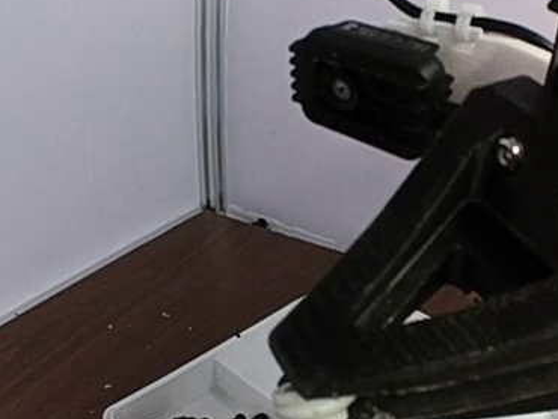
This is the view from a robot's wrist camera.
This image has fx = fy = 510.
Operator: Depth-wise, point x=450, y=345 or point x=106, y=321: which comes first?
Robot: point x=450, y=345
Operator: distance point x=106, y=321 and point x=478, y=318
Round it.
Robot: 47 centimetres
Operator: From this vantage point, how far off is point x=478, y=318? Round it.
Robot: 8 centimetres
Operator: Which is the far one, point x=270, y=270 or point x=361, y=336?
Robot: point x=270, y=270
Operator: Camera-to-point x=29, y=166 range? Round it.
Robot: 51 centimetres
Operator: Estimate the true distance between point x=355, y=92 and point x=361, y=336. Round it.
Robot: 10 centimetres
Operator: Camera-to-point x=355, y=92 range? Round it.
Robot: 16 centimetres
